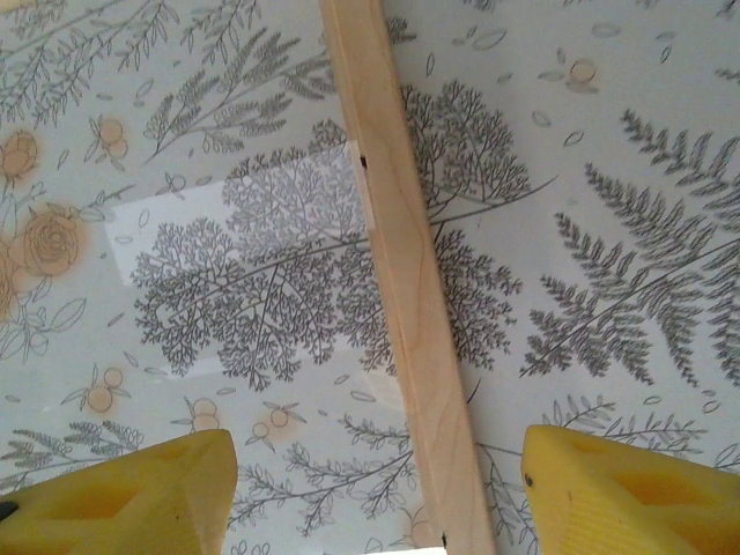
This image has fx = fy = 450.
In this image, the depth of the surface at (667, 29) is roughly 0.140 m.
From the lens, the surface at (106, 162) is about 0.178 m away.
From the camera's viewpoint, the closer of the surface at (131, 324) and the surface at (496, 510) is the surface at (496, 510).
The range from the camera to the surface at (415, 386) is 0.149 m.
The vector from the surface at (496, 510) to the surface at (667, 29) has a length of 0.166 m.
